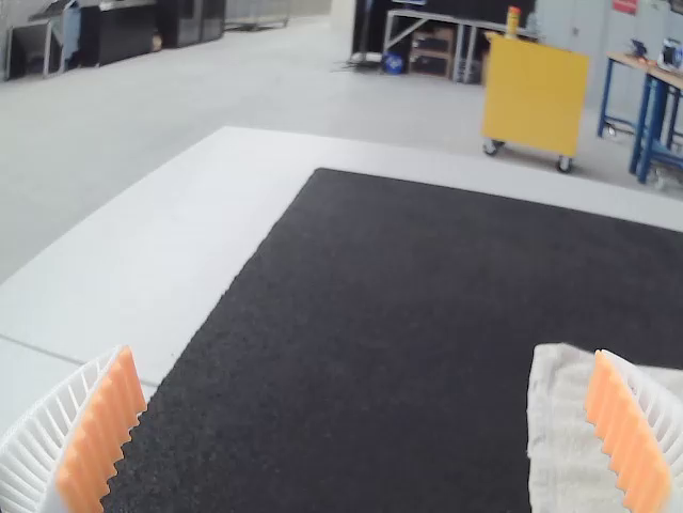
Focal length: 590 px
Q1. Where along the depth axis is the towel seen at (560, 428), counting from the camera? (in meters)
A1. 0.407 m

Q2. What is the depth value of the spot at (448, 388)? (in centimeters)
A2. 44.4 cm

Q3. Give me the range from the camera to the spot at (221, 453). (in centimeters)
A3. 35.4 cm

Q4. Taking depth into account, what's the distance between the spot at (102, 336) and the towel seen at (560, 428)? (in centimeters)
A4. 37.7 cm

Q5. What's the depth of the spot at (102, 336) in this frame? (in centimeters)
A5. 45.1 cm

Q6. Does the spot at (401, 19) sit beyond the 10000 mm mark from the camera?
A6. nope

